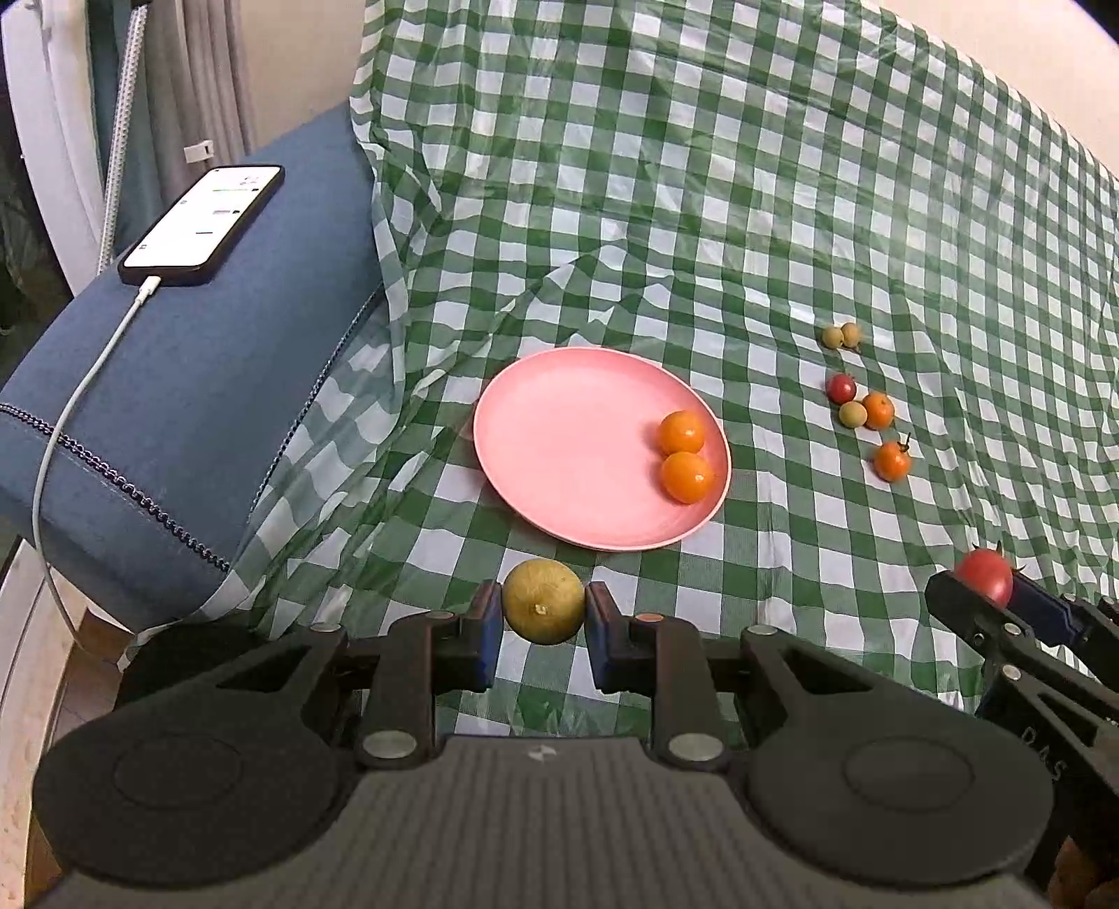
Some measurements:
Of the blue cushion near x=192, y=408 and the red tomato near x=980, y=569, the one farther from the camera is the blue cushion.
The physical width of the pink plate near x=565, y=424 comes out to 19.5 centimetres.
